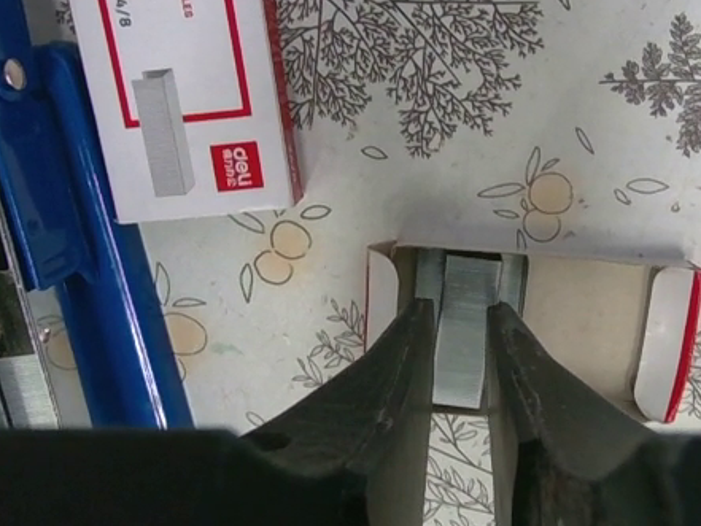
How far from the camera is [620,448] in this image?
6.9 cm

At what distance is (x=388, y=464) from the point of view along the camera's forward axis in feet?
0.266

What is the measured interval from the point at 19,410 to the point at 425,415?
8.0 cm

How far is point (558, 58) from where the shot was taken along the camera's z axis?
142 millimetres

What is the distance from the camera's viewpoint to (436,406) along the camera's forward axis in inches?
6.40

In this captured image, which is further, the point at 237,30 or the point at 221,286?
the point at 221,286

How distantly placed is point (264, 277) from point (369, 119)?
0.045m

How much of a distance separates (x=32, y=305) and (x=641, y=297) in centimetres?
12.9

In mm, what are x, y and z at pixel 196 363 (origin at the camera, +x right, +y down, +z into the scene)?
(-36, 24, 177)

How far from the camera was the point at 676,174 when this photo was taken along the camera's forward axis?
0.476 ft

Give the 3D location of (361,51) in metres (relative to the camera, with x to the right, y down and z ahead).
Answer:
(0.003, -0.046, 0.149)

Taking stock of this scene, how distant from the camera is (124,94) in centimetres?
14.8

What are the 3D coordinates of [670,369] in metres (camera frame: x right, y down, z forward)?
(0.074, 0.025, 0.151)

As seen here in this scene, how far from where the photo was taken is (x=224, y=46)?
0.142m

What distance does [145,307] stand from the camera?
0.555 ft

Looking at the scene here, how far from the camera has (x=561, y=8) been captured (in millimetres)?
139

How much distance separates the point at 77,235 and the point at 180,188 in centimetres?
2.5

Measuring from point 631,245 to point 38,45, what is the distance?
13.6cm

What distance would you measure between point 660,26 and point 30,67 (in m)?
0.129

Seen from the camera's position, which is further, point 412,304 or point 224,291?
point 224,291
